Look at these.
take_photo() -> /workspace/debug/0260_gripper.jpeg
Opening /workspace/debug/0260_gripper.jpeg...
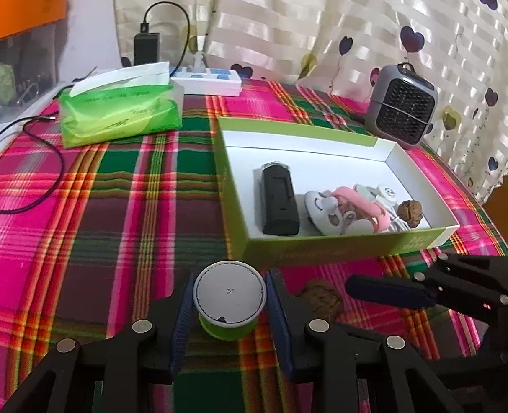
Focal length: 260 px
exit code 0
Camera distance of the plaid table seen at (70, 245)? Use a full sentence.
The plaid table seen at (70, 245) lies at roughly 149 millimeters from the camera.
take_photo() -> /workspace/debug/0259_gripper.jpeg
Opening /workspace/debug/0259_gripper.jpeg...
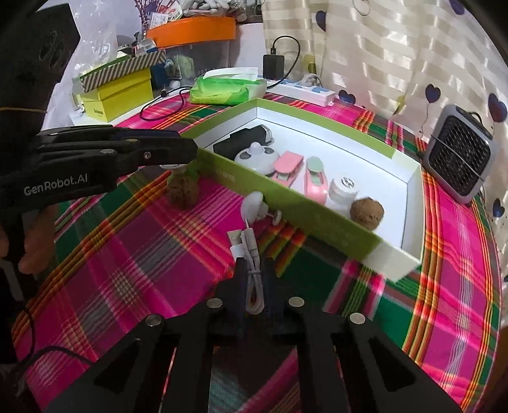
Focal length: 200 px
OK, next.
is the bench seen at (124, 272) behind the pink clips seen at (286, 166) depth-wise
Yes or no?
no
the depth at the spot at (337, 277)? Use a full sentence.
The depth at the spot at (337, 277) is 128 millimeters.
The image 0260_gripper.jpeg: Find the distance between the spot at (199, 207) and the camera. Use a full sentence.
The depth at the spot at (199, 207) is 201 millimeters.
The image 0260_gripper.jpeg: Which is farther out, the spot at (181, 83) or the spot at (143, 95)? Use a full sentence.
Of the spot at (181, 83) and the spot at (143, 95), the one sitting further away is the spot at (181, 83).
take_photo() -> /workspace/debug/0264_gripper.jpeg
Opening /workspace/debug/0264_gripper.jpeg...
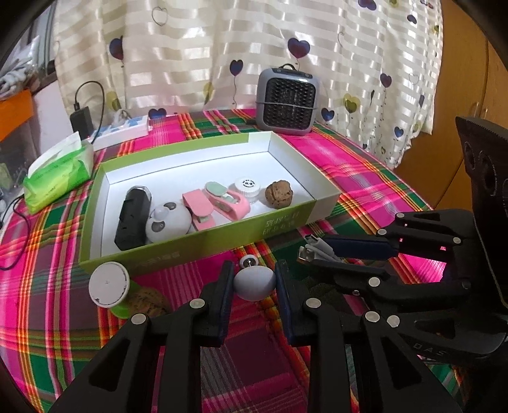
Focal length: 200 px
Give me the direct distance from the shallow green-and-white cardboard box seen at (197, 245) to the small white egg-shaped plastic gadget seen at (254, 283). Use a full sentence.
Taking depth into account, the shallow green-and-white cardboard box seen at (197, 245) and the small white egg-shaped plastic gadget seen at (254, 283) are 58 millimeters apart.
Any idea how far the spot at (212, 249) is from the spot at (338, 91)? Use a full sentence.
Measured point to point, the spot at (212, 249) and the spot at (338, 91) are 624 millimeters apart.
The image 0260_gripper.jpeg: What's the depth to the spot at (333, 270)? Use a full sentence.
The picture puts the spot at (333, 270) at a depth of 185 millimeters.
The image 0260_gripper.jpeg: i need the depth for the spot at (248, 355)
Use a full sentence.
The camera's distance to the spot at (248, 355) comes out to 129 millimeters.
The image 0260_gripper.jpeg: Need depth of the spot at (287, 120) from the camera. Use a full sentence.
The estimated depth of the spot at (287, 120) from the camera is 358 millimeters.
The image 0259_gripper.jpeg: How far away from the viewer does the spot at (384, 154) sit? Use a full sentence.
The spot at (384, 154) lies at roughly 199 millimeters from the camera.
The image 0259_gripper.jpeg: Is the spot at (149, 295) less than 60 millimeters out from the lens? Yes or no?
no
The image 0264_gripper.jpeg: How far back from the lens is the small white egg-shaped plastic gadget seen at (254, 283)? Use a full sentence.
The depth of the small white egg-shaped plastic gadget seen at (254, 283) is 103 millimeters.
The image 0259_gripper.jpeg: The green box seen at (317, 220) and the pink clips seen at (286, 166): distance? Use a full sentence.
The 3D distance between the green box seen at (317, 220) and the pink clips seen at (286, 166) comes to 59 millimeters.
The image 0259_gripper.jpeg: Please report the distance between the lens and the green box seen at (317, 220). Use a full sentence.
The camera sees the green box seen at (317, 220) at a depth of 136 millimeters.
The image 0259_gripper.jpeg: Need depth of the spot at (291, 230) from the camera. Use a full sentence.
Seen from the camera, the spot at (291, 230) lies at a depth of 155 millimeters.
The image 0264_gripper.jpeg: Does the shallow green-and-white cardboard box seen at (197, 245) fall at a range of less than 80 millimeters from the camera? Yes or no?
no
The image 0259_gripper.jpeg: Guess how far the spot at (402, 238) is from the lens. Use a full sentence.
The distance between the lens and the spot at (402, 238) is 147 millimeters.
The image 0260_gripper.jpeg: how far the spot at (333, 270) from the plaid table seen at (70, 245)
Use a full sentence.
The distance of the spot at (333, 270) from the plaid table seen at (70, 245) is about 195 millimeters.
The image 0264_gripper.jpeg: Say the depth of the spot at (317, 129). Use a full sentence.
The z-distance from the camera to the spot at (317, 129) is 433 millimeters.
